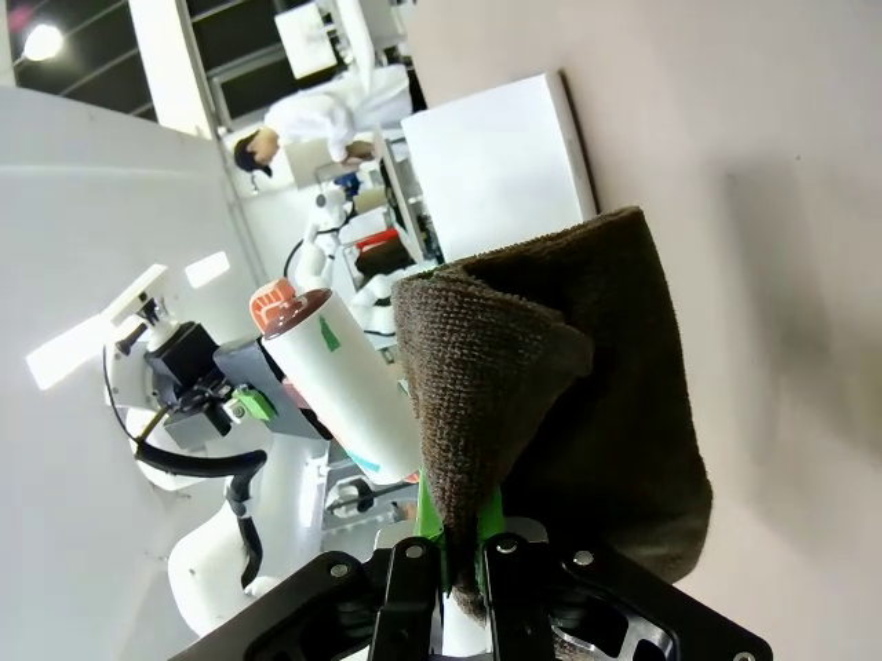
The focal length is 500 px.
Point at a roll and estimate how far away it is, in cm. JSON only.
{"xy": [317, 343], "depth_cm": 23.9}
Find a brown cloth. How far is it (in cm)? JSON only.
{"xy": [540, 343], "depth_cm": 12.1}
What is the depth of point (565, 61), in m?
0.25
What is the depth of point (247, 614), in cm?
8.8
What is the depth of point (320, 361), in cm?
24.1
